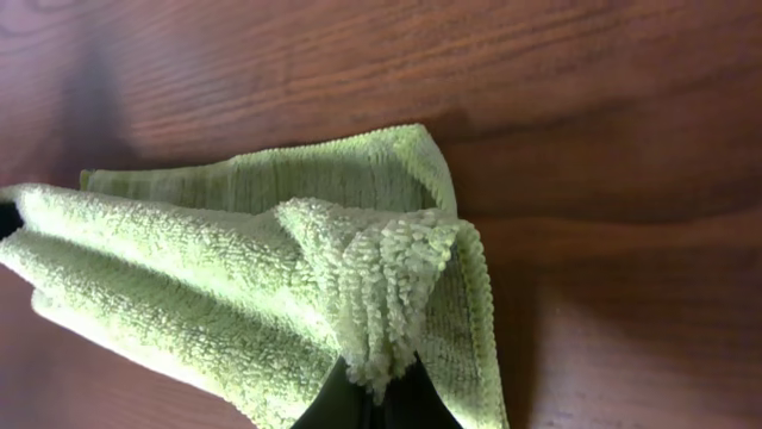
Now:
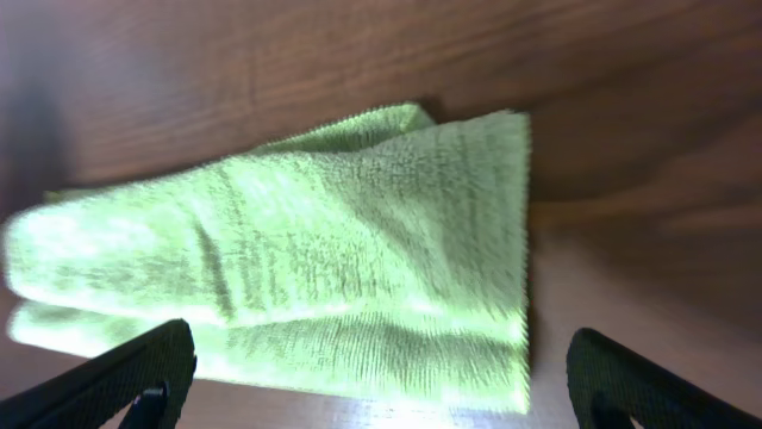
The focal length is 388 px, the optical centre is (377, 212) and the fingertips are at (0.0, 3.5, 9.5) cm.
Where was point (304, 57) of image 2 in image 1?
[344, 46]
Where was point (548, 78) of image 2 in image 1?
[624, 79]
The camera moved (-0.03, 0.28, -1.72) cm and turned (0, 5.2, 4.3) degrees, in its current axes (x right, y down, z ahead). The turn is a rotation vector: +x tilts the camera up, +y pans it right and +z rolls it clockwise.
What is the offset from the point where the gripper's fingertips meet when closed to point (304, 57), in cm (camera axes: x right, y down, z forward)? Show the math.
Same point in image 1: (344, 46)
Lens distortion: small
With the camera's turn undone = (344, 46) rotated by (0, -5.2, -4.3) degrees = (296, 48)
Shift in y = 48 − 57 = -9 px, too small to triangulate
Depth ≈ 19.0 cm
Right of the camera = (x − centre x) × depth / focal length = (304 − 377) × 19.0 / 388 = -3.6 cm
Down from the camera = (y − centre y) × depth / focal length = (57 − 212) × 19.0 / 388 = -7.6 cm
Offset = (right, down, depth) − fingertips = (-3.6, -7.6, 19.0) − (0.0, 3.5, 9.5) = (-3.6, -11.1, 9.5) cm
Between the fingers? no
